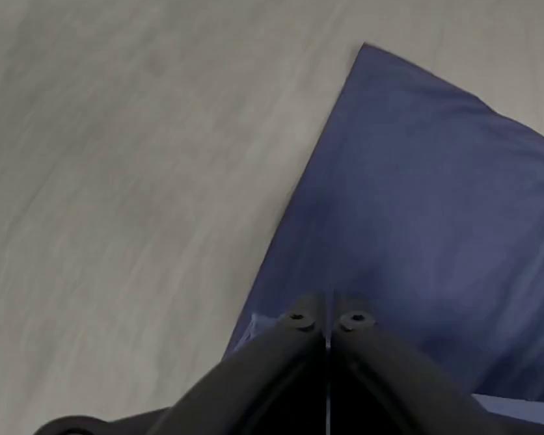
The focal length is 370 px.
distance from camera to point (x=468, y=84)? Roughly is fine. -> 14 inches
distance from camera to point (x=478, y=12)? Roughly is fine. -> 17 inches
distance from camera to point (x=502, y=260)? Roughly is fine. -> 10 inches
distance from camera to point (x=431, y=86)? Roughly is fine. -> 13 inches
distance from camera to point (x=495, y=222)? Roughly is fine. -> 11 inches
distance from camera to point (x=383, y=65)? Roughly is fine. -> 13 inches
